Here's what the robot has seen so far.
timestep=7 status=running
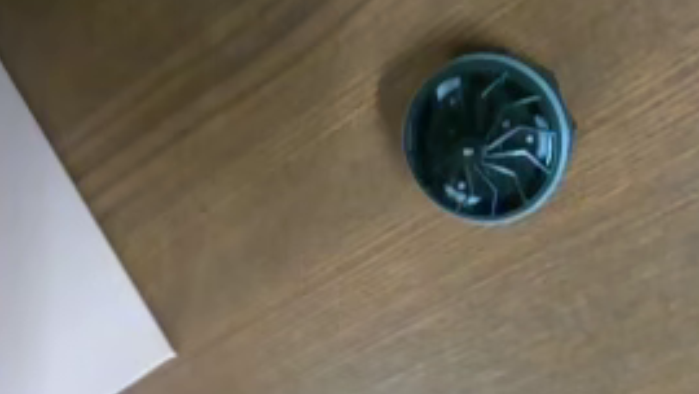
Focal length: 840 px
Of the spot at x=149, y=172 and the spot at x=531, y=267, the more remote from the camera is the spot at x=149, y=172.
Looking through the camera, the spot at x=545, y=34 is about 265mm away.
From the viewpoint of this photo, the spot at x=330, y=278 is 318mm away.
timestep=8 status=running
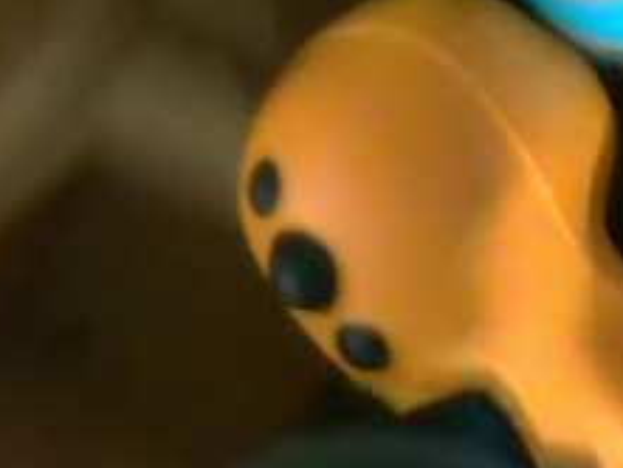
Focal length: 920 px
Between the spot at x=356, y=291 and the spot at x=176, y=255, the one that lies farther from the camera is the spot at x=176, y=255.
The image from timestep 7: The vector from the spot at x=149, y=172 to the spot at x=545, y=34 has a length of 165mm.
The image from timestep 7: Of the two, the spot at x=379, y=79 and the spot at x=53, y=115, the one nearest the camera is the spot at x=379, y=79.
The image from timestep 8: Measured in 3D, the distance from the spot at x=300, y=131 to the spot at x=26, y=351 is 104mm.
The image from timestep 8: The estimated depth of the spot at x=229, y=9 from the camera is 203mm.
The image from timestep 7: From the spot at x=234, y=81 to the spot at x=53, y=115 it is 87mm.
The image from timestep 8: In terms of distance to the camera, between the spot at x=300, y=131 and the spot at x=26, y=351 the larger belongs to the spot at x=26, y=351.
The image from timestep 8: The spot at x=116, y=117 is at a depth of 209mm.
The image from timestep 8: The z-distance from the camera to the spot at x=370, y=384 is 144mm.
